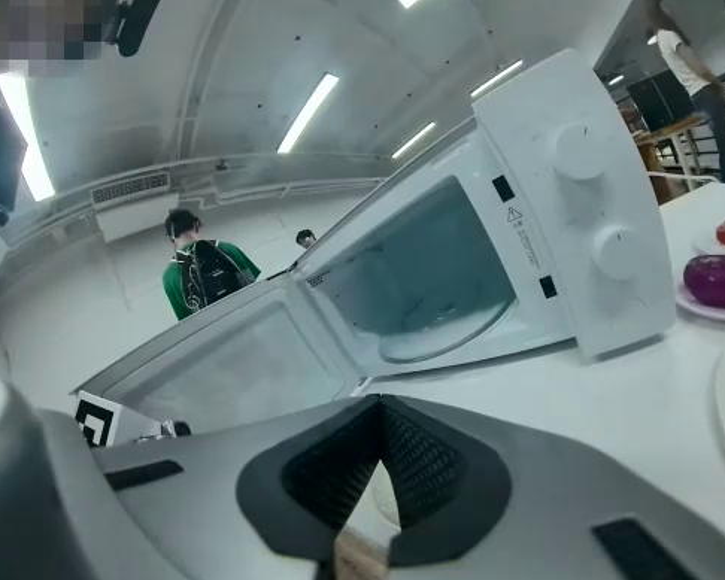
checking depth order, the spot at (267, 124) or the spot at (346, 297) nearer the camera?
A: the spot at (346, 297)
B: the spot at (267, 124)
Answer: A: the spot at (346, 297)
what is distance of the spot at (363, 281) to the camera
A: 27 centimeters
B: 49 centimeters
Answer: B: 49 centimeters
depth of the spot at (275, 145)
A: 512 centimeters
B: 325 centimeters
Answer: B: 325 centimeters
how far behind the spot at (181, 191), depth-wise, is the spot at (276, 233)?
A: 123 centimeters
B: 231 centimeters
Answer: A: 123 centimeters
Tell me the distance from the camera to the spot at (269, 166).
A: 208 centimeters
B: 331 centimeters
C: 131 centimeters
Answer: B: 331 centimeters
